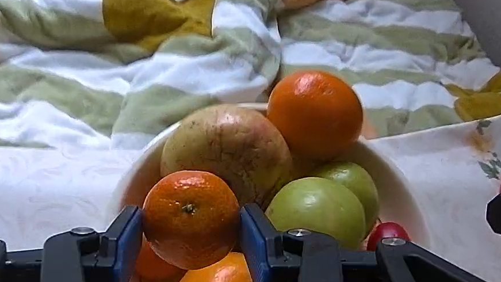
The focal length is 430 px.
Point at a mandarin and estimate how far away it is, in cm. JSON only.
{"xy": [191, 217], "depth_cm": 13.0}
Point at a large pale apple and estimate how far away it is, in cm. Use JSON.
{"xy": [226, 154], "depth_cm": 20.5}
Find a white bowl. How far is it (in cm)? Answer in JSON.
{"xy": [405, 193], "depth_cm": 24.8}
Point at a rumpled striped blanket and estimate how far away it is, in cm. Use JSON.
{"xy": [31, 16], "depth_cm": 58.1}
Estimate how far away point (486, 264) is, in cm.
25.3
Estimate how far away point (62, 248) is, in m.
0.097
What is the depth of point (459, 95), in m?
0.577
